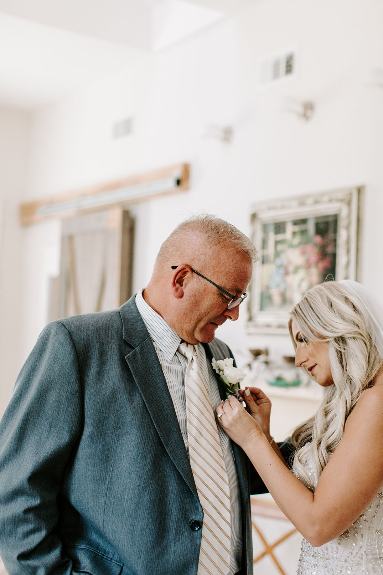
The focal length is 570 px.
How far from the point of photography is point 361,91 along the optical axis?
365 centimetres

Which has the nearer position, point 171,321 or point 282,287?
point 171,321

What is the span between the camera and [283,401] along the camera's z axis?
157 inches

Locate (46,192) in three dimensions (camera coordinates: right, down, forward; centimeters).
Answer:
(-170, -111, 665)

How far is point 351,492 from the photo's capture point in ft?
5.40

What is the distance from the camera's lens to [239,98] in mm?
4512

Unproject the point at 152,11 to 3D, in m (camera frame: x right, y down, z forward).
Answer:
(-0.36, -2.53, 5.18)

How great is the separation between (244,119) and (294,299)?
59.7 inches

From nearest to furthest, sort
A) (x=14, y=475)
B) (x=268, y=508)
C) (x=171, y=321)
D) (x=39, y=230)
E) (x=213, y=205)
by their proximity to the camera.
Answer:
(x=14, y=475)
(x=171, y=321)
(x=268, y=508)
(x=213, y=205)
(x=39, y=230)

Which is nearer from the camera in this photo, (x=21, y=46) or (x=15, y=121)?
(x=21, y=46)

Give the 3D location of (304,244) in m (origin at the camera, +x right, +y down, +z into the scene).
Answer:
(0.79, -0.30, 3.94)

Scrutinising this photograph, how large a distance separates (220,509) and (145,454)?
13.1 inches

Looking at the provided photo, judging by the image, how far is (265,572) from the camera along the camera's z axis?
3.89 meters

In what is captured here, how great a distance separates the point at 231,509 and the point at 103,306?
395 cm

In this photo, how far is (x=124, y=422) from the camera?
5.18 ft

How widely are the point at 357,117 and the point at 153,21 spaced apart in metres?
2.55

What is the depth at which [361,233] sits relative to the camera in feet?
11.8

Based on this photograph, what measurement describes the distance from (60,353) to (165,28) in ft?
14.5

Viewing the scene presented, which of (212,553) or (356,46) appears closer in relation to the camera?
(212,553)

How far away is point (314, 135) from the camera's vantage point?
3924 millimetres

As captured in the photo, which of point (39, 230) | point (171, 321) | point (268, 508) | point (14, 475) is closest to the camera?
point (14, 475)

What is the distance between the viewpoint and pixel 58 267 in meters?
6.33

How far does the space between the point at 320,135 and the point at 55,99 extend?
3890 mm
